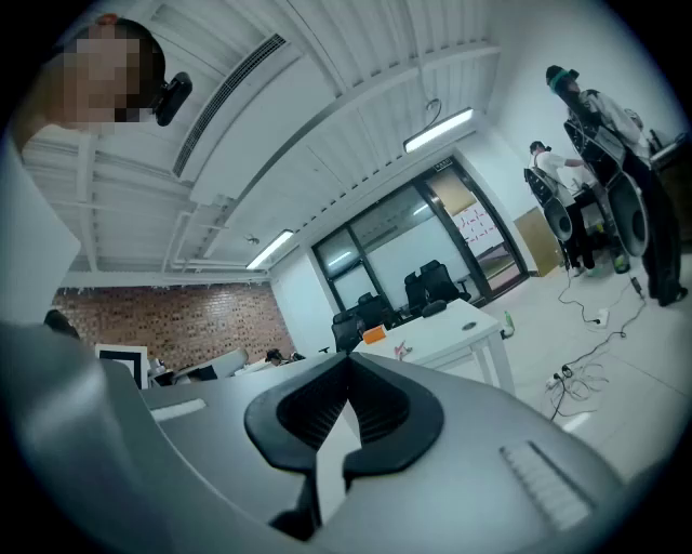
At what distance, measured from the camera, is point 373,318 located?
9.269 ft

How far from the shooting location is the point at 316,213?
300.9 centimetres

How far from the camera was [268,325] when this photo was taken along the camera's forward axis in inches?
124.63

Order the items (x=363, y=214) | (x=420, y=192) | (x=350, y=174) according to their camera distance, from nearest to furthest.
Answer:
(x=350, y=174) → (x=420, y=192) → (x=363, y=214)

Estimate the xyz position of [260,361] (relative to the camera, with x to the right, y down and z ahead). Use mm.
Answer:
(-1434, 1432, 2310)

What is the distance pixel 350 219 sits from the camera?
10.750ft

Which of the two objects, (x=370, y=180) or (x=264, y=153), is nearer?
(x=264, y=153)

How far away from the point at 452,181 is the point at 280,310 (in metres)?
4.476

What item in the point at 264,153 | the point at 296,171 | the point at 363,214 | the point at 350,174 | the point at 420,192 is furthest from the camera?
the point at 363,214

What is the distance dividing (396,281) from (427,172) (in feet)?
7.201

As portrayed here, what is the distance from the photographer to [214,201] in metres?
1.620

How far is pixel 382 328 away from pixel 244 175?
5.940 ft

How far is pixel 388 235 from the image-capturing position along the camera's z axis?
116.94 inches

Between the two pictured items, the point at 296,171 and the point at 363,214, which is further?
the point at 363,214

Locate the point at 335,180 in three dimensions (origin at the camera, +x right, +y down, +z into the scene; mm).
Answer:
(-182, -1530, 2397)

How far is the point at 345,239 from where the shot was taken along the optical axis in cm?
332.4

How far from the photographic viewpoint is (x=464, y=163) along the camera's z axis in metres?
2.195

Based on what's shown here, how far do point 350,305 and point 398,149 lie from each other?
2974 millimetres

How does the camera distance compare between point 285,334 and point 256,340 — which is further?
point 285,334

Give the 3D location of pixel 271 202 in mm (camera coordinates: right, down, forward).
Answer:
(-1129, -1088, 2203)

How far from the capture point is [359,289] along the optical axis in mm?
3180

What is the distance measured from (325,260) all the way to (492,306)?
324.3 centimetres

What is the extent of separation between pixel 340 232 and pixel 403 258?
1423 millimetres
